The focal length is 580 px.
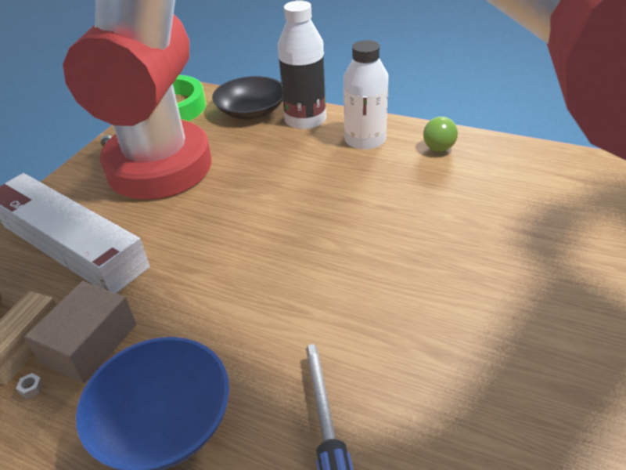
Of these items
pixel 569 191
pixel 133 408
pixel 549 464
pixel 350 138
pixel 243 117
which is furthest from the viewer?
pixel 243 117

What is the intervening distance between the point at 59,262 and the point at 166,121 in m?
0.181

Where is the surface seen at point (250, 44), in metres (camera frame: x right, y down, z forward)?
(-0.258, -0.782, 2.383)

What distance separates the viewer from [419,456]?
0.405 m

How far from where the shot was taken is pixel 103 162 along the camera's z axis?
64.0 cm

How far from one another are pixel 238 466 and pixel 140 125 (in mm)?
362

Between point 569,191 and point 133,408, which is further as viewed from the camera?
point 569,191

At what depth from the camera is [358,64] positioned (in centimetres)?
63.6

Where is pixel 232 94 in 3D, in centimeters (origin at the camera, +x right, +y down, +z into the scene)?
(-10.9, -19.1, 79.0)

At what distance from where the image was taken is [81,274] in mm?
549

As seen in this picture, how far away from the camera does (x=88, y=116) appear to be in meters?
2.008

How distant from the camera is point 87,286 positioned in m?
0.494

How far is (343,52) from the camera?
227.6cm

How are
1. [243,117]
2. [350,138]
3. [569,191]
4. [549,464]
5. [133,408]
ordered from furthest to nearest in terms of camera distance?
[243,117]
[350,138]
[569,191]
[133,408]
[549,464]

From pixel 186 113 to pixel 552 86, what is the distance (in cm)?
161.7

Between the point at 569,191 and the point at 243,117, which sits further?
the point at 243,117

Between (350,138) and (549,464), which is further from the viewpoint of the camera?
(350,138)

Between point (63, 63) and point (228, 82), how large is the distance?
0.270 metres

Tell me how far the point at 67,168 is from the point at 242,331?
1.140 feet

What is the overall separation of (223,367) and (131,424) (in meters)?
0.080

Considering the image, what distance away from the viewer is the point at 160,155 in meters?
0.633

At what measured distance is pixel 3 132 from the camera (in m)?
1.955

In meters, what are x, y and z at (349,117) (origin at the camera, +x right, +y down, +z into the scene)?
(0.042, -0.136, 0.675)
